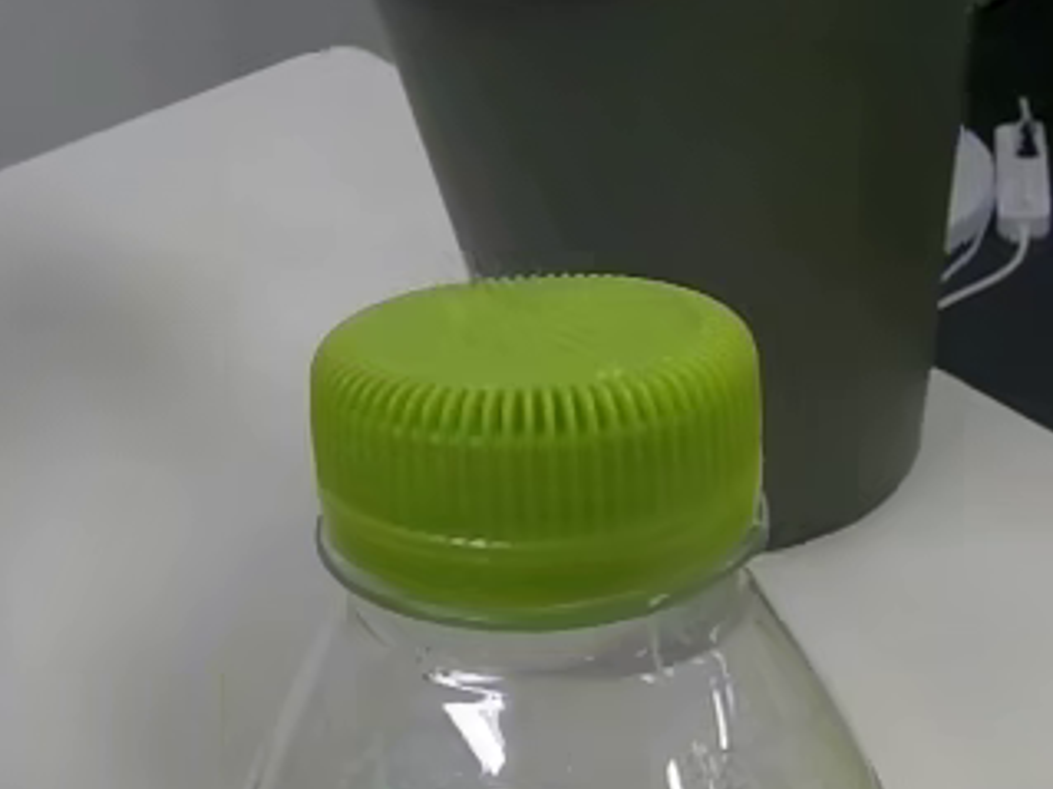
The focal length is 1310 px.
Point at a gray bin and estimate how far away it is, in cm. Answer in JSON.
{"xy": [757, 41], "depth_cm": 33.4}
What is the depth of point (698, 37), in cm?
33.1
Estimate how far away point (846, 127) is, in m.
0.362
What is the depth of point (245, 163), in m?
0.820
